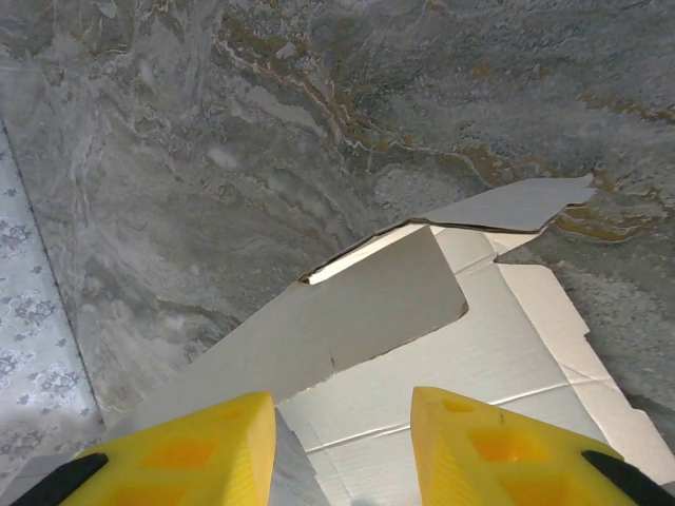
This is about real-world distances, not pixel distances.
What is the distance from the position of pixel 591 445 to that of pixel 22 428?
0.741 meters

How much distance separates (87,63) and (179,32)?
15.4cm

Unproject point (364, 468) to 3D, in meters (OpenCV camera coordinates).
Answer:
(0.019, 0.161, 0.306)

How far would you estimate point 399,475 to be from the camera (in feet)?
0.939

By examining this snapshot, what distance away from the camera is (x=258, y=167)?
0.291 metres

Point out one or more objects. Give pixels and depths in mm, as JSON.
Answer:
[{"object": "white creased panels", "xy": [475, 348], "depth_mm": 225}]

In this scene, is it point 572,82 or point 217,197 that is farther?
point 217,197

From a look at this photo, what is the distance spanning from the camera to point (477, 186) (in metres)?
0.204

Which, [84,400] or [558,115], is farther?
[84,400]

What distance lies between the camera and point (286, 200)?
0.283 metres

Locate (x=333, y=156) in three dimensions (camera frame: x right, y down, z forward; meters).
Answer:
(-0.003, -0.059, 0.251)

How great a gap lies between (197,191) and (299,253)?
11.4 centimetres

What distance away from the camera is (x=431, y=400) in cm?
8.2

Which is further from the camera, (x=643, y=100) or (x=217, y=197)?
(x=217, y=197)

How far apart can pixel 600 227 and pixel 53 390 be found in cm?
72.6

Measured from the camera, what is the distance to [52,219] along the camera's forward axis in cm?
54.9

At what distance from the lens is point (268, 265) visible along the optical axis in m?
0.311

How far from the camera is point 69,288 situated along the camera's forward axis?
573 millimetres
